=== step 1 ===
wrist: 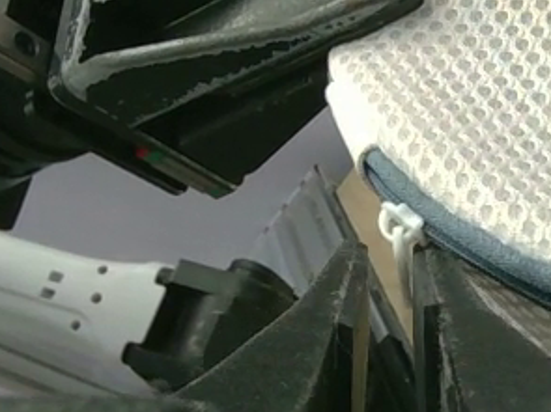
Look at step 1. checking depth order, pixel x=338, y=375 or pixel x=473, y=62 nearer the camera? pixel x=338, y=375
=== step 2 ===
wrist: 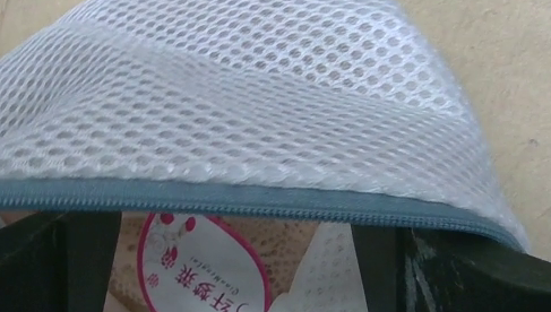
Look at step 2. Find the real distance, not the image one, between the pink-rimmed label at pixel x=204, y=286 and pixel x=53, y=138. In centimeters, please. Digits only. 12.3
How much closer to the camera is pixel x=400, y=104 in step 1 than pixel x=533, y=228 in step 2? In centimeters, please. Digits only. 3.9
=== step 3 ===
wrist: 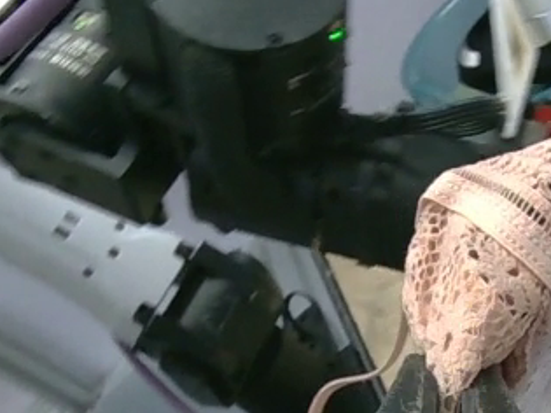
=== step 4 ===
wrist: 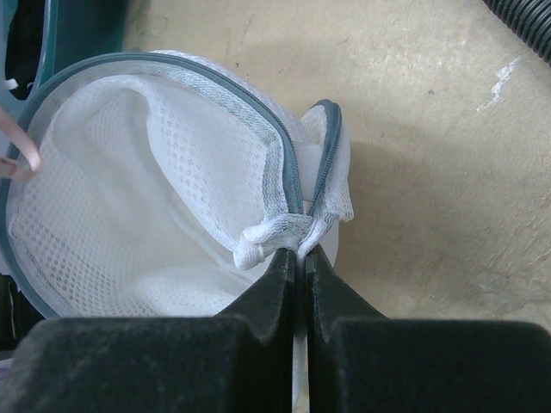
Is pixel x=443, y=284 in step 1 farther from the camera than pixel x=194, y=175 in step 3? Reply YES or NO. NO
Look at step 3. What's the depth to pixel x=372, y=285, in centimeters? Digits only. 61.9
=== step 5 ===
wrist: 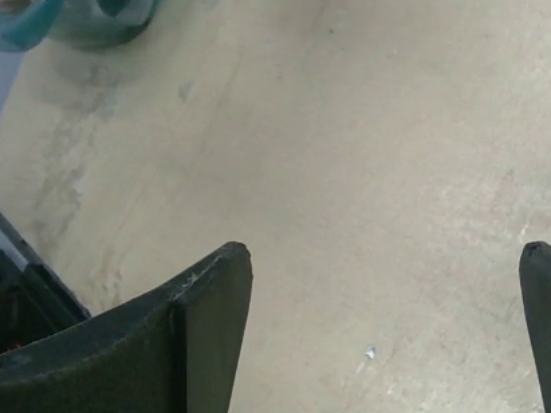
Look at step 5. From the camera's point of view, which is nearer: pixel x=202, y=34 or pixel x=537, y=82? pixel x=537, y=82
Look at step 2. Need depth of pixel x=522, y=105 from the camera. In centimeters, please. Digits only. 18.8
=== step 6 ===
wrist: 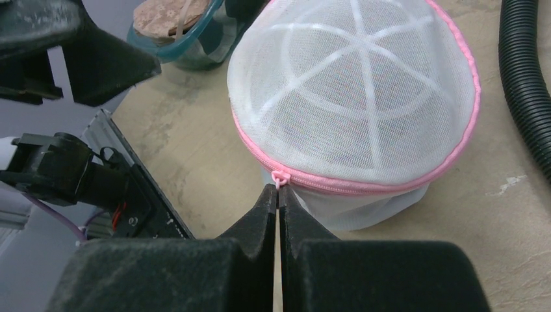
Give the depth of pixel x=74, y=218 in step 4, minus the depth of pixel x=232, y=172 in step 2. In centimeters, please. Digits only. 8.9
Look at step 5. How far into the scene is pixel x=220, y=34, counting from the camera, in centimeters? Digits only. 42.5
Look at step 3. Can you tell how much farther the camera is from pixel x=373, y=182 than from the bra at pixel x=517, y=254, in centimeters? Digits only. 14.6
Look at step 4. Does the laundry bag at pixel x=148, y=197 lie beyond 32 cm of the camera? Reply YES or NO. NO
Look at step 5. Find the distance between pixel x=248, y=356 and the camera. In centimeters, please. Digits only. 33.2
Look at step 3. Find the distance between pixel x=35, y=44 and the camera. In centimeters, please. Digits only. 30.5
